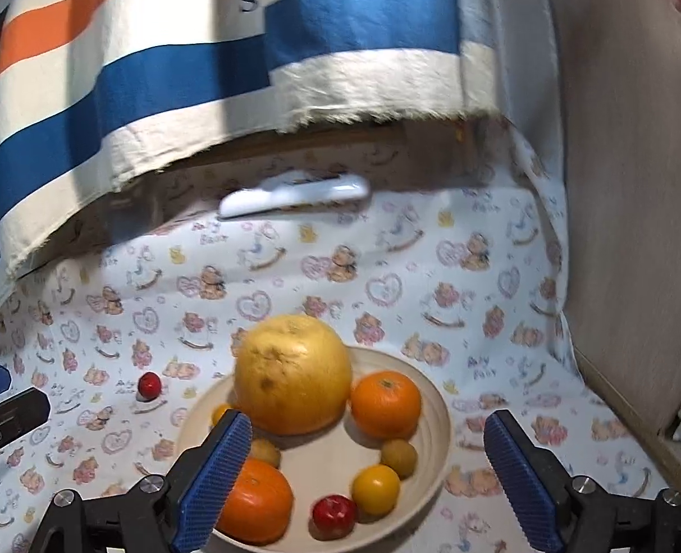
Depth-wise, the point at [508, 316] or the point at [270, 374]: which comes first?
The point at [270, 374].
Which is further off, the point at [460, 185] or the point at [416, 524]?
The point at [460, 185] is the more distant one.
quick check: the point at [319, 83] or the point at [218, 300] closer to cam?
It looks like the point at [319, 83] is nearer.
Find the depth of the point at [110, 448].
I'd estimate 228 millimetres.
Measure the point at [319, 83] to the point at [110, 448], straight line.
About 341 millimetres.
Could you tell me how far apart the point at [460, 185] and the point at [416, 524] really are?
They're about 294 millimetres apart.
